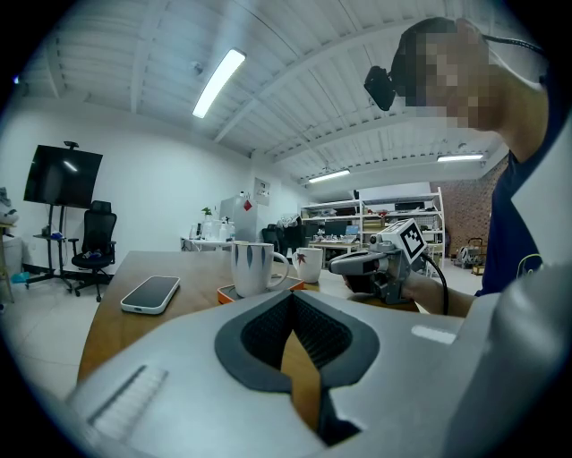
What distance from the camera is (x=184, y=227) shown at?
2.02 m

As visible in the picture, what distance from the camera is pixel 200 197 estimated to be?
2.22 meters

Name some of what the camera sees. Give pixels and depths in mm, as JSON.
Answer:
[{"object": "streaked cup", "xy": [251, 266], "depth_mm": 226}]

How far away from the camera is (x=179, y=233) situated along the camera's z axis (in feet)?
6.42

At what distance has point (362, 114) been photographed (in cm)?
168.5

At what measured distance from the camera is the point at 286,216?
6.859 feet

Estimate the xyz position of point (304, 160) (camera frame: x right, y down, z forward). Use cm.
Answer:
(51.0, -187.3, 342.4)

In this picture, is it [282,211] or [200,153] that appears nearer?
[200,153]

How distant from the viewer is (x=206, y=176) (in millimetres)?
2292

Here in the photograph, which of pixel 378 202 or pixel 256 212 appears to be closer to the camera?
pixel 256 212

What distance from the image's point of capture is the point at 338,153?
2984mm

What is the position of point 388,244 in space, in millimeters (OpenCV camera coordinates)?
(192, 30, 218)

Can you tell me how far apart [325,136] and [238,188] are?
7.086 feet

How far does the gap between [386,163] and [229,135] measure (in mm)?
3952

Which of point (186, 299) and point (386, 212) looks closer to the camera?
point (186, 299)

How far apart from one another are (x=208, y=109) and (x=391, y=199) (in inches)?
188.50

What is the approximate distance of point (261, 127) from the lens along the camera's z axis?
7.573 feet

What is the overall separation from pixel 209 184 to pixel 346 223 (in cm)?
314.3
